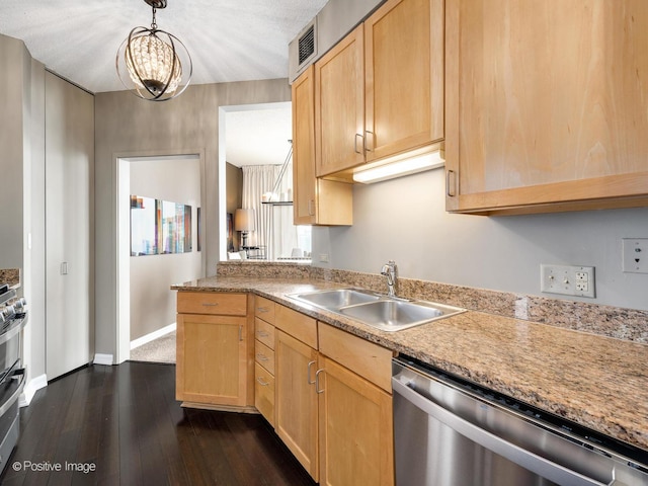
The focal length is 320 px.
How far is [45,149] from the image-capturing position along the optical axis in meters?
2.60

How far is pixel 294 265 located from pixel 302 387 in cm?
118

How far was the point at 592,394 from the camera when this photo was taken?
674 millimetres

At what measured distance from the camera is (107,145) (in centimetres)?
308

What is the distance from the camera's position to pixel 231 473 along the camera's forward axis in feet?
5.38

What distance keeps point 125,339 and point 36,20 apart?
262 cm

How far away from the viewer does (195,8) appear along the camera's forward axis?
6.59 feet

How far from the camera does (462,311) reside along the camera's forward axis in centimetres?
143

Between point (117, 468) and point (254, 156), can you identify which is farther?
point (254, 156)

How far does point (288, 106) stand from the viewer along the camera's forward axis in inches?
115

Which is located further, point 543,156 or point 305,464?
point 305,464

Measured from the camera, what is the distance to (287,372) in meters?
1.74

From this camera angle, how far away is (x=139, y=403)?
2332 mm

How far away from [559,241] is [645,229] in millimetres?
233

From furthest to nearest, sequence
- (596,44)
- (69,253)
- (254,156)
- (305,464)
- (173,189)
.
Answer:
(254,156) > (173,189) > (69,253) > (305,464) > (596,44)

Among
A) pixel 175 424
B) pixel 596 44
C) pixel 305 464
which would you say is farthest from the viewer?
pixel 175 424

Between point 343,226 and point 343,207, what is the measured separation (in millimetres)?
173

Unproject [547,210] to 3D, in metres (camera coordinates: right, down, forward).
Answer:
(0.80, -0.12, 1.14)

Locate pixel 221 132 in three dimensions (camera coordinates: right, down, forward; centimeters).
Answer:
(-95, -103, 295)

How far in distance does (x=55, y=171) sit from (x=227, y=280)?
1.78 metres

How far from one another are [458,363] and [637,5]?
0.99 metres

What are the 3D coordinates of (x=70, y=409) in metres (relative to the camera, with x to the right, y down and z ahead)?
(-1.79, 1.18, 2.24)

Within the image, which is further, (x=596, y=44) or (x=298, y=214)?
(x=298, y=214)
